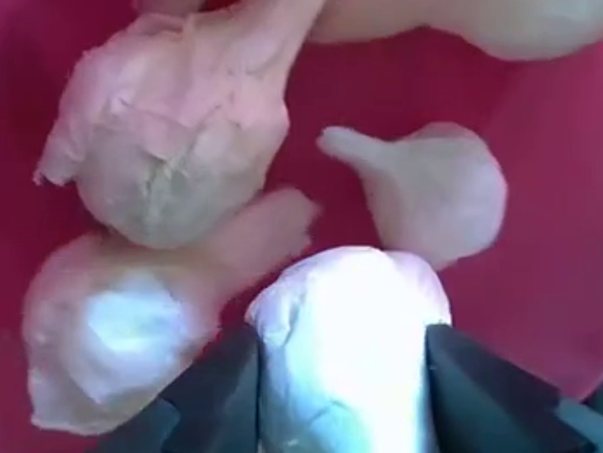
**Determine how far the end effector tips are from the whitish garlic bulb seen at column 354, row 408. No need to be exact. Reply in plain English.**
The gap is 25 millimeters.

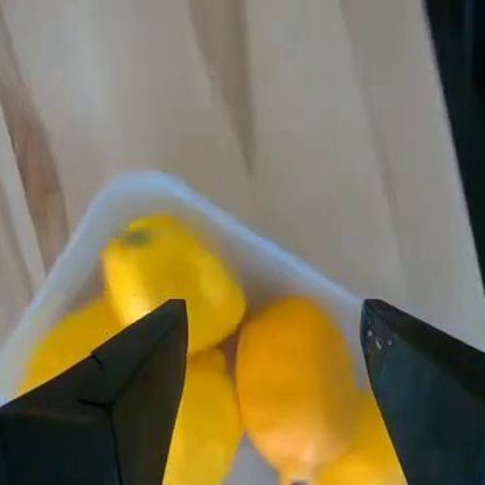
**Determine how far the end effector tips are from the yellow lemons seen at column 170, row 282. No need to be exact. Reply in plain English.**
The gap is 57 millimeters.

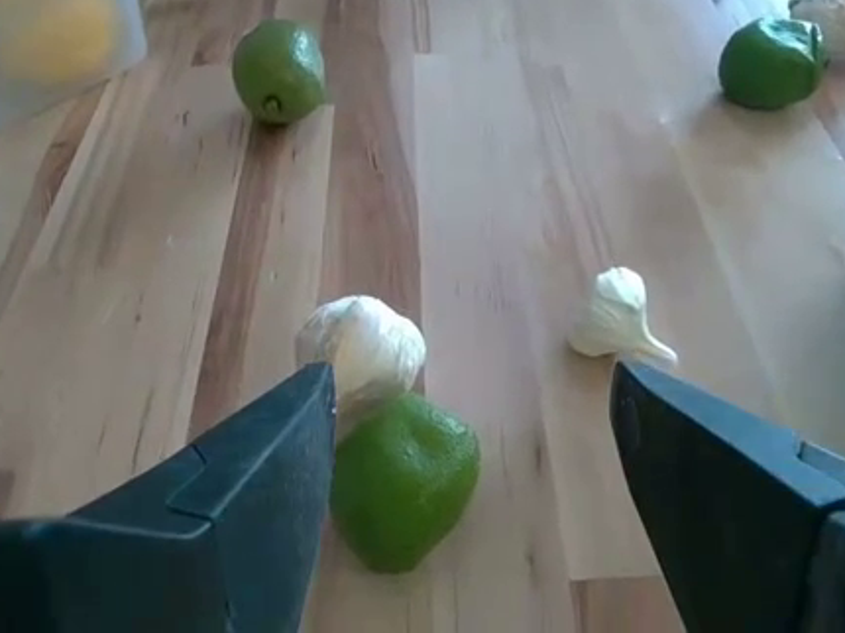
**Determine how far the end effector tips are from the garlic bulb seen at column 362, row 343. No need to be exact. Reply in plain English.**
The gap is 108 millimeters.

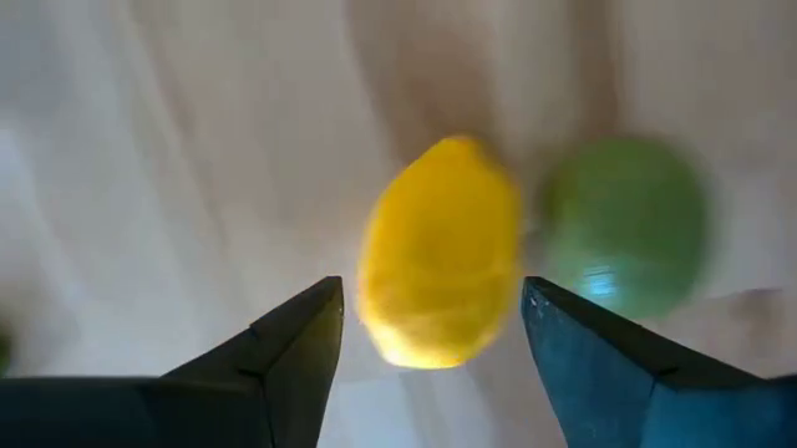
**Determine how far the end effector tips are from the lemon-shaped toy seen at column 441, row 253. No need to be exact. Reply in plain English.**
The gap is 13 millimeters.

